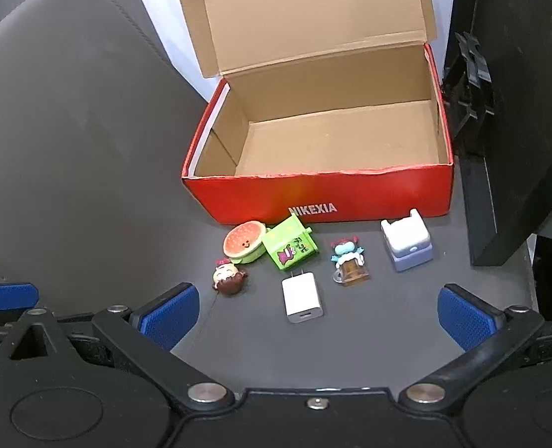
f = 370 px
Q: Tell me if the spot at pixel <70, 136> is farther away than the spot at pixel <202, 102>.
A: Nope.
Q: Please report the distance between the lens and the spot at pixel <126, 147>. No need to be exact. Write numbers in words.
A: Four hundred fifty millimetres.
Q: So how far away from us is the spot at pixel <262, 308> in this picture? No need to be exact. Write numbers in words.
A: Four hundred thirty-seven millimetres.
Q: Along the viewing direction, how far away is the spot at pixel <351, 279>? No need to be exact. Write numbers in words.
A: Four hundred twelve millimetres.
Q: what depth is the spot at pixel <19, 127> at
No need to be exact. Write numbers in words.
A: Three hundred twenty-three millimetres.
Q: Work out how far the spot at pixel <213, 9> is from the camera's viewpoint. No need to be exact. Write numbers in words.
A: Four hundred ninety-eight millimetres.
